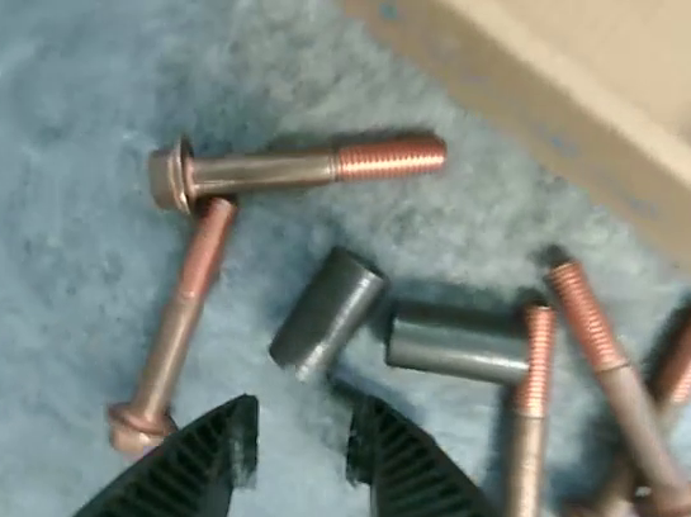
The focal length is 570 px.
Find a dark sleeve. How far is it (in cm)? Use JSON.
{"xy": [326, 332], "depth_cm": 14.4}
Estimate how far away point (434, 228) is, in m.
0.153
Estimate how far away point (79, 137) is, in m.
0.156
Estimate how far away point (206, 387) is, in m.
0.167
